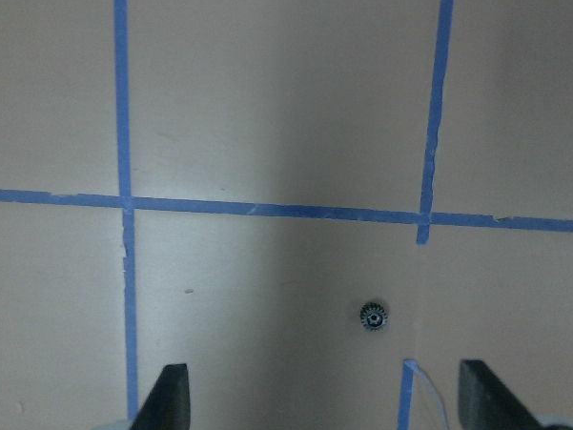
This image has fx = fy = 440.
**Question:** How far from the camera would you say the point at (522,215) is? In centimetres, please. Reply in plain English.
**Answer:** I'd estimate 36 centimetres.

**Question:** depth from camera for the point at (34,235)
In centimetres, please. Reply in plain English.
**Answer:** Close to 37 centimetres.

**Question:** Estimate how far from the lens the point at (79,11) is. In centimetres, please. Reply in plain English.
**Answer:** Close to 34 centimetres.

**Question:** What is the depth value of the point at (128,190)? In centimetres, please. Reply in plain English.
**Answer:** I'd estimate 36 centimetres.

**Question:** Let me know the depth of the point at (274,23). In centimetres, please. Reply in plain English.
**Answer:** That's 33 centimetres.

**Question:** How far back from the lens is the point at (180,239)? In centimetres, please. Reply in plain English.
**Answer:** It's 37 centimetres away.

